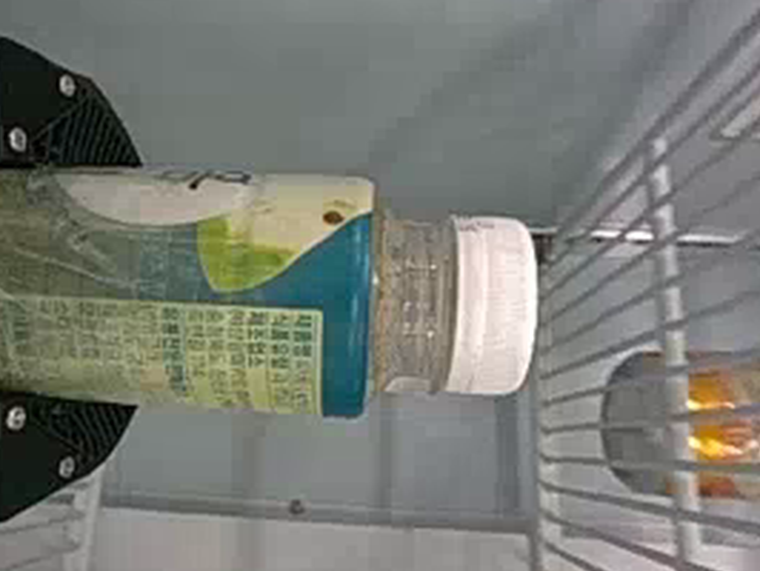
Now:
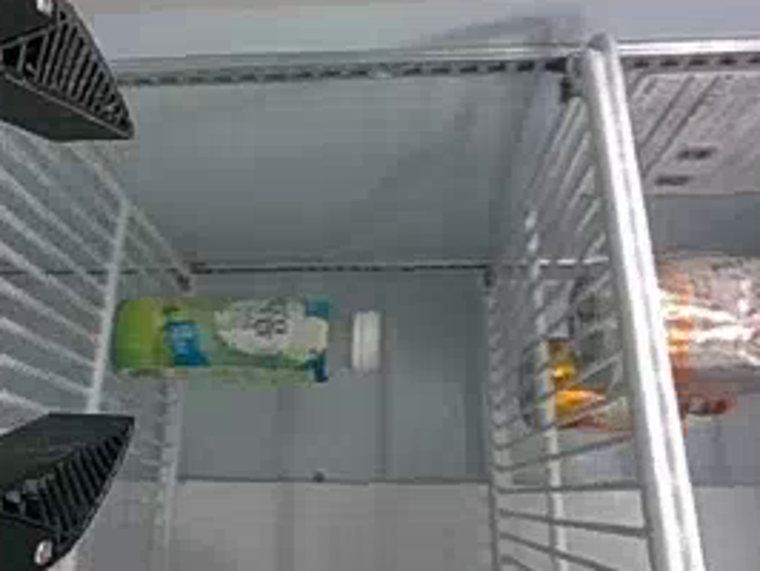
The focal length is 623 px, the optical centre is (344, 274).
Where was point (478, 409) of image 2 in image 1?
[514, 427]
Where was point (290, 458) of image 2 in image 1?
[258, 479]
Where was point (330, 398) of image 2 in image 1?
hidden
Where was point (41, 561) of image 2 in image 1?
on the gripper
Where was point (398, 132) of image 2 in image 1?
[478, 1]
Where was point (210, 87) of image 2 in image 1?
out of view
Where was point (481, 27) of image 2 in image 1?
out of view
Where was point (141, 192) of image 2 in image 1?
hidden
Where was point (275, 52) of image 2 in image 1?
out of view
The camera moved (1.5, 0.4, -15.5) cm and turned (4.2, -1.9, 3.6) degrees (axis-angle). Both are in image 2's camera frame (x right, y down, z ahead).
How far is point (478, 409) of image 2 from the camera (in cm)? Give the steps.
In image 1: (514, 427)
Lens distortion: small
With the camera's turn undone = (514, 427) rotated by (-4.2, 1.9, -3.6) degrees = (551, 466)
Shift in x = 551 - 478 = 73 px
Pixels from centre = 551 - 344 = 207 px
Depth = (focal length * move right - pixels from centre * move ahead) / shift = (623 * 1.5 - 207 * (-15.5)) / 73 = (934.5 - (-3208.5)) / 73 = 4143 / 73 = 56.8 cm
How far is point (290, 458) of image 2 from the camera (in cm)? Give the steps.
In image 1: (258, 479)
Lens distortion: small
With the camera's turn undone = (258, 479) rotated by (-4.2, 1.9, -3.6) degrees = (292, 535)
Shift in y = 535 - 458 = 77 px
Pixels from centre = 535 - 274 = 261 px
Depth = (focal length * move down - pixels from centre * move ahead) / shift = (623 * 0.4 - 261 * (-15.5)) / 77 = (249.2 - (-4045.5)) / 77 = 4294.7 / 77 = 55.8 cm
